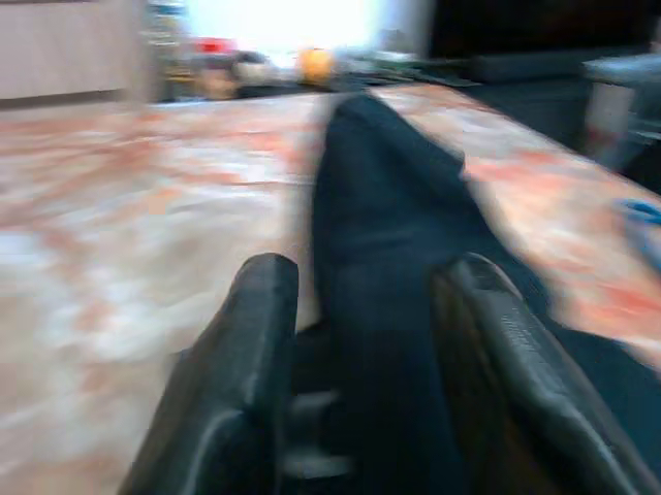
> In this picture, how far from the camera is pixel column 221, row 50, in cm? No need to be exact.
Looks like 113 cm.
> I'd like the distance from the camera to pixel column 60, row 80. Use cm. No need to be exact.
I'd say 79 cm.
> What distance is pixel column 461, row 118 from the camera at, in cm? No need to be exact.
Depth: 64 cm.
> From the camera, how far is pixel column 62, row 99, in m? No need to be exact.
0.80 m, roughly.
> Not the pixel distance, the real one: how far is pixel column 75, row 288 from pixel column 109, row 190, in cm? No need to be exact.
Close to 16 cm.
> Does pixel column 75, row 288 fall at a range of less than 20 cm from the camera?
No.
